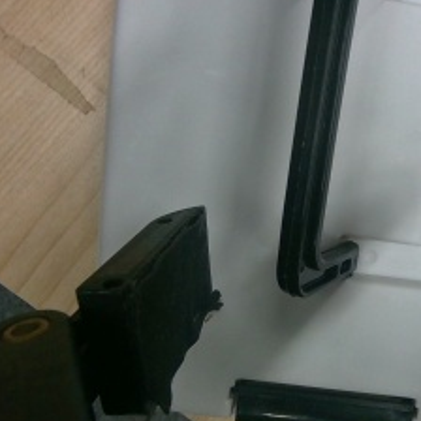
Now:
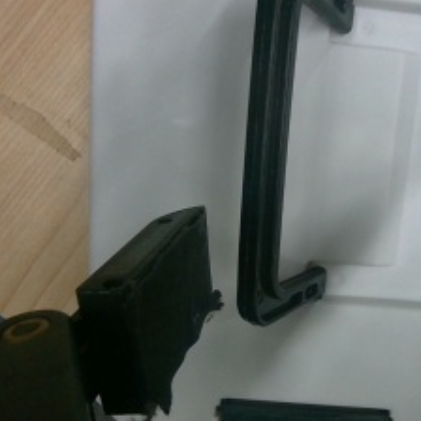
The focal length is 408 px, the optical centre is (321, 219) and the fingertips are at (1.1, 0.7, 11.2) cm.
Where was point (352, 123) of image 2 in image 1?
[399, 86]
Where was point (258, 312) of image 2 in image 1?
[299, 281]
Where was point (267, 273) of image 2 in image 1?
[312, 238]
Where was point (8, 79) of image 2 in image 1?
[18, 19]
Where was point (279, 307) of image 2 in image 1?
[315, 279]
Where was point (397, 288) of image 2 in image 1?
out of view
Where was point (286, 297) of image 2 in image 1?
[322, 270]
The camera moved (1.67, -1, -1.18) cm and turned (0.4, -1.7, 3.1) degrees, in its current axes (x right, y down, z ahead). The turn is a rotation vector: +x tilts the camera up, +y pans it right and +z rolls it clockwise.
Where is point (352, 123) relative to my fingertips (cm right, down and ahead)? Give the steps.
Same point in image 1: (399, 86)
Lens distortion: small
Corrected for the turn = (399, 86) rotated by (-0.4, 1.7, -3.1) degrees = (404, 84)
Disparity in x = 404 - 352 = 52 px
Pixels from centre = 404 - 321 = 83 px
Depth = (focal length × move right - pixels from centre × move ahead) / disparity = (408 × 1.67 - 83 × (-1.18)) / 52 = (681.36 - (-97.94)) / 52 = 779.3 / 52 = 15.0 cm
Right of the camera = (x - centre x) × depth / focal length = (352 - 321) × 15.0 / 408 = 1.1 cm
Down from the camera = (y - centre y) × depth / focal length = (123 - 219) × 15.0 / 408 = -3.5 cm
Offset = (right, down, depth) - fingertips = (1.1, -3.5, 15.0) - (1.1, 0.7, 11.2) = (0.0, -4.2, 3.8) cm
Would closing now pinch that exact spot? no
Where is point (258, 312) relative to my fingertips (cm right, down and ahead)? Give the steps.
Same point in image 1: (299, 281)
Lens distortion: small
Corrected for the turn = (299, 281) rotated by (-0.4, 1.7, -3.1) degrees = (315, 285)
Disparity in x = 315 - 258 = 57 px
Pixels from centre = 315 - 321 = -6 px
Depth = (focal length × move right - pixels from centre × move ahead) / disparity = (408 × 1.67 - (-6) × (-1.18)) / 57 = (681.36 - 7.08) / 57 = 674.28 / 57 = 11.8 cm
Right of the camera = (x - centre x) × depth / focal length = (258 - 321) × 11.8 / 408 = -1.8 cm
Down from the camera = (y - centre y) × depth / focal length = (312 - 219) × 11.8 / 408 = 2.7 cm
Offset = (right, down, depth) - fingertips = (-1.8, 2.7, 11.8) - (1.1, 0.7, 11.2) = (-2.9, 2.0, 0.6) cm
Would closing now pinch that exact spot? no
